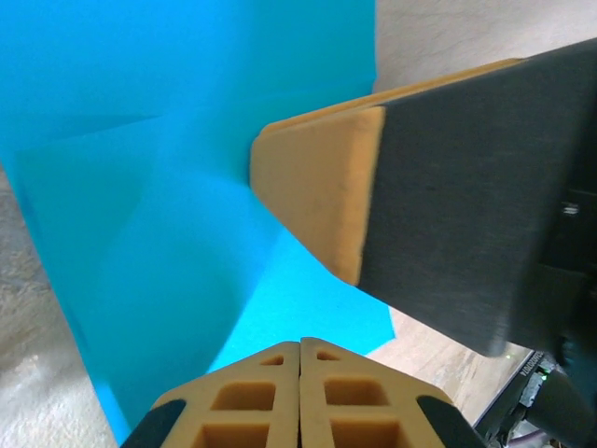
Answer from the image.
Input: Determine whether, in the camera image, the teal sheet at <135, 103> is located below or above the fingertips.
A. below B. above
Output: B. above
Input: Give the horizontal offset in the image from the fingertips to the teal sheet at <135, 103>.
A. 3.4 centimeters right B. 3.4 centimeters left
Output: B. 3.4 centimeters left
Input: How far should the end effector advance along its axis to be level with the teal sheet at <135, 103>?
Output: 0.8 centimeters
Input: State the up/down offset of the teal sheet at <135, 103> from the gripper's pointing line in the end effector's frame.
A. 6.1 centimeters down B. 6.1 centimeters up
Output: B. 6.1 centimeters up
